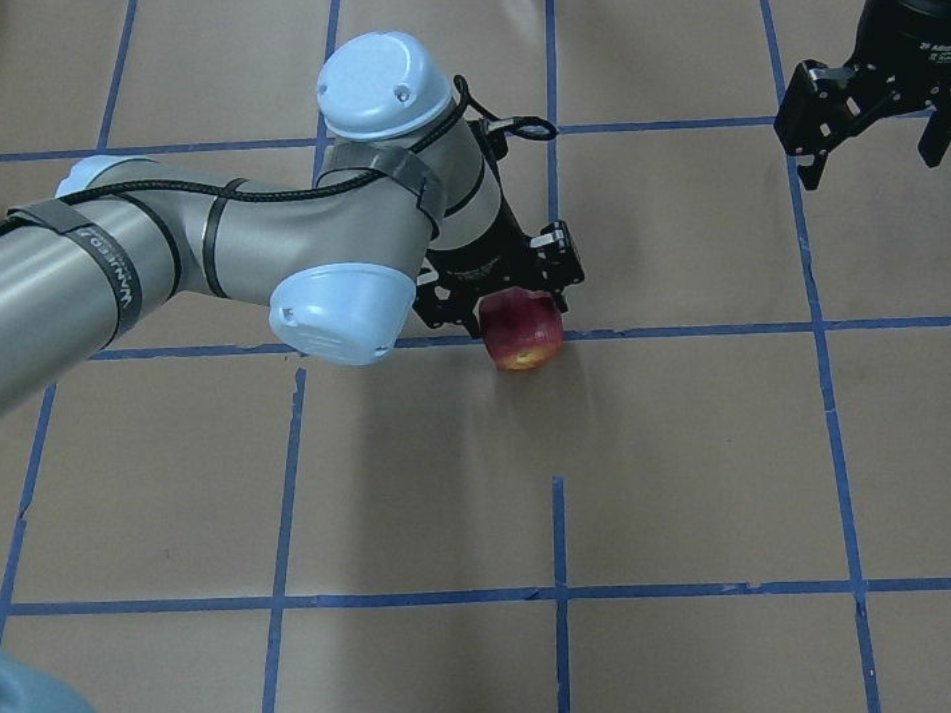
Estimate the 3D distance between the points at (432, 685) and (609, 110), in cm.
60.0
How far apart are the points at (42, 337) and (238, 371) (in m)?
0.457
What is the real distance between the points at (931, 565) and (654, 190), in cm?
43.6
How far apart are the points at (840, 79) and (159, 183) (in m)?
0.417
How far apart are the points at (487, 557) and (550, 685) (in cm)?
11.7
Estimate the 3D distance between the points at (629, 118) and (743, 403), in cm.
33.7
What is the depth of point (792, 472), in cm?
81.9
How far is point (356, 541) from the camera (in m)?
0.812
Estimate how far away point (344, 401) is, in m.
0.868
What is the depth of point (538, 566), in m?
0.796
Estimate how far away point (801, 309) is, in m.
0.878
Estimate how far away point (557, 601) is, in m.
0.781
